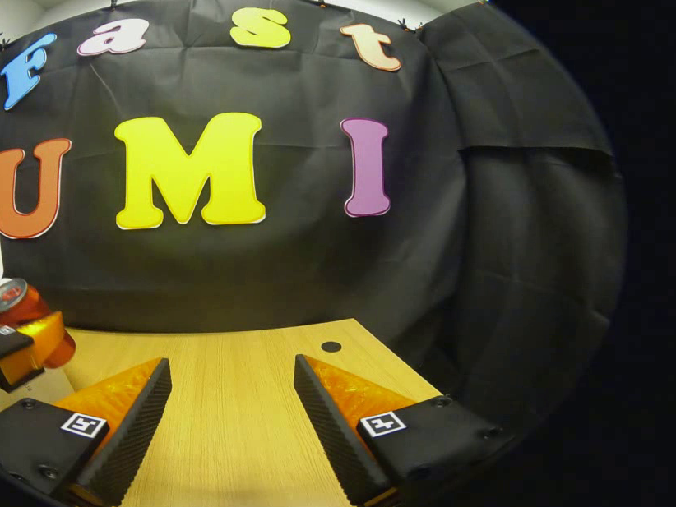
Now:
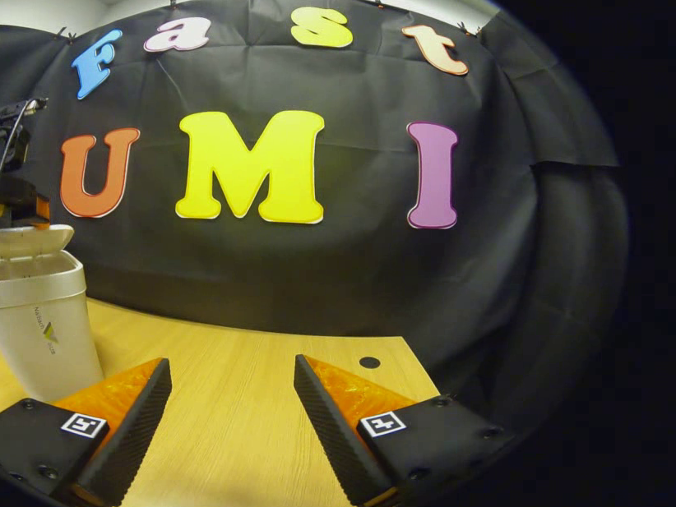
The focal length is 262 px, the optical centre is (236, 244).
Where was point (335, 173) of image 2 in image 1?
[274, 172]
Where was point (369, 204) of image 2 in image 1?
[307, 199]
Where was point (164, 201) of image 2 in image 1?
[104, 214]
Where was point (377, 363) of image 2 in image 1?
[338, 347]
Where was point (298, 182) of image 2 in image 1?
[239, 184]
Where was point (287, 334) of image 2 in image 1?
[244, 332]
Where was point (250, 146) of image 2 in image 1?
[189, 151]
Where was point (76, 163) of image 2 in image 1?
[5, 180]
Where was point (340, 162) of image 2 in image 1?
[278, 161]
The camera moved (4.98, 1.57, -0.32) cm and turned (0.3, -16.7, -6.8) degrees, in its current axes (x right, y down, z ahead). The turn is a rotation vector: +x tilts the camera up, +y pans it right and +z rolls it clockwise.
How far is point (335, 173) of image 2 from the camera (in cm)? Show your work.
Same point in image 1: (274, 172)
Lens distortion: too large to triangulate
Depth ≈ 54.6 cm
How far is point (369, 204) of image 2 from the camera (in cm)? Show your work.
Same point in image 1: (307, 199)
Lens distortion: too large to triangulate
Depth ≈ 53.8 cm
